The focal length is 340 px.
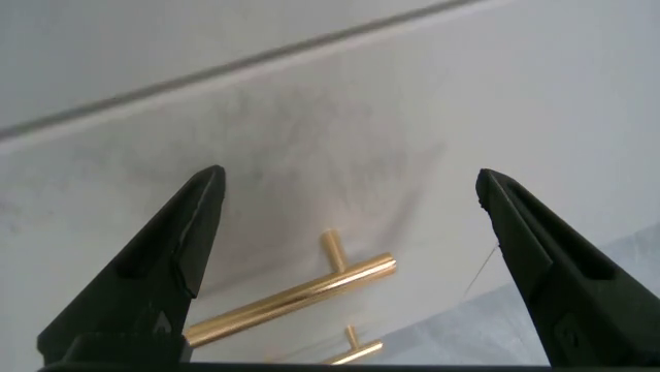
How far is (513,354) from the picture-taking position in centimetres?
52.2
